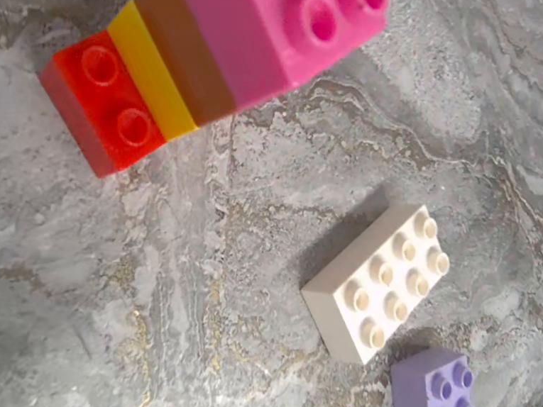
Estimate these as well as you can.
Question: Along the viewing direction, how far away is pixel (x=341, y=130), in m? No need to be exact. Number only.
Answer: 0.20

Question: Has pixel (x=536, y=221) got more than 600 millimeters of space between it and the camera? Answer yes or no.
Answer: No

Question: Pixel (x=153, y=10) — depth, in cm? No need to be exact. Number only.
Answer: 11

